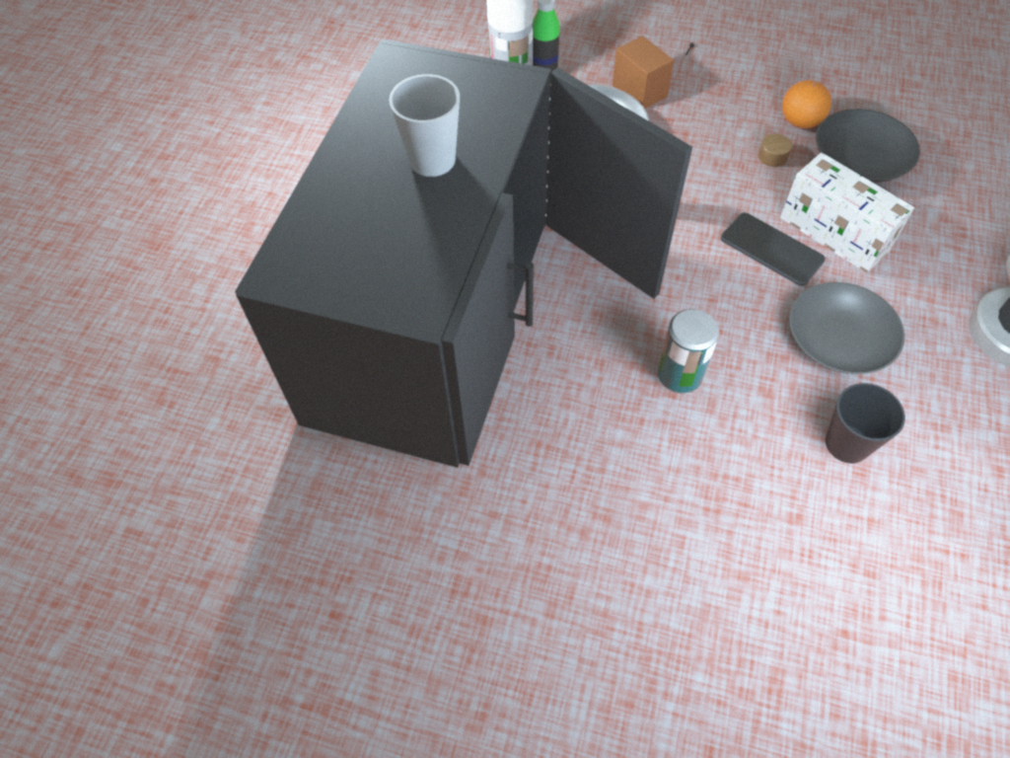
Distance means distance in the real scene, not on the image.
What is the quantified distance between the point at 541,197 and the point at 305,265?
48.7 centimetres

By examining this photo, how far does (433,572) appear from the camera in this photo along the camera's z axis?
1.07 m

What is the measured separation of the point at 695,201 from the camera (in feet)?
4.59

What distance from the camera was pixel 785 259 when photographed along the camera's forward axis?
1321 mm

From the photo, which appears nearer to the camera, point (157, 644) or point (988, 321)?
point (157, 644)

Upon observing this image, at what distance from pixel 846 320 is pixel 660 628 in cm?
55.9

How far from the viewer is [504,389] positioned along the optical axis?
1.22 metres

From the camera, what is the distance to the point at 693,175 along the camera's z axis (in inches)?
56.30

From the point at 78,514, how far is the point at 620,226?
85.2 centimetres

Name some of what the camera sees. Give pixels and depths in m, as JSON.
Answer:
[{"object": "cylinder", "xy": [774, 150], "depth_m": 1.415}, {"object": "bowl", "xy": [846, 328], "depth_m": 1.255}]

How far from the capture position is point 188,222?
4.577 feet

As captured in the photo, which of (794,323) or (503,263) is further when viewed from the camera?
(794,323)

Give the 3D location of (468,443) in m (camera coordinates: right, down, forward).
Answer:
(-0.048, 0.085, 1.110)

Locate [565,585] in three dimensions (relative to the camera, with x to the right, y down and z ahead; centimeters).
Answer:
(7.7, 26.2, 106.3)

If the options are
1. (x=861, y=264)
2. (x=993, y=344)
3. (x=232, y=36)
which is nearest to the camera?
(x=993, y=344)

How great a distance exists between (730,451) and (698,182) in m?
0.51

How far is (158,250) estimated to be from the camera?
1.36 m

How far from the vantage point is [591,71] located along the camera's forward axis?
1574mm
